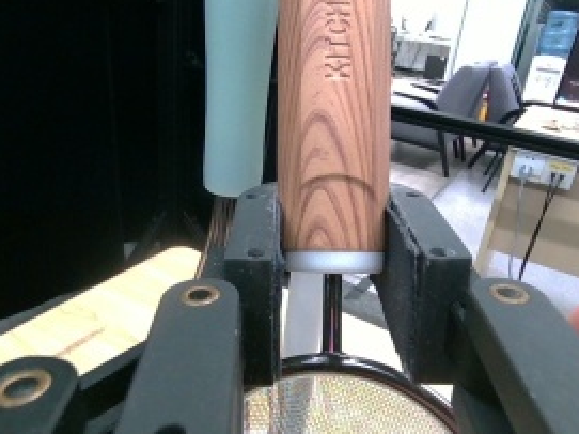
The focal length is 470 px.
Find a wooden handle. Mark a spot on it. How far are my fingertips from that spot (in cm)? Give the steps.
Where the fingertips would meet: at (338, 236), depth ~ 11.2 cm
Wooden handle: at (332, 93), depth ~ 9.5 cm
Ahead = object depth - fingertip depth = 9.5 - 11.2 = -1.7 cm
Right of the fingertips ~ -0.3 cm
Down from the fingertips ~ -3.0 cm
Straight-line distance = sqrt(ahead**2 + right**2 + down**2) = sqrt((-1.7)**2 + (-0.3)**2 + (-3.0)**2) = 3.5 cm
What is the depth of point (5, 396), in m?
0.055
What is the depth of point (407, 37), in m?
4.821
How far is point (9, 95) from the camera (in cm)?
108.6
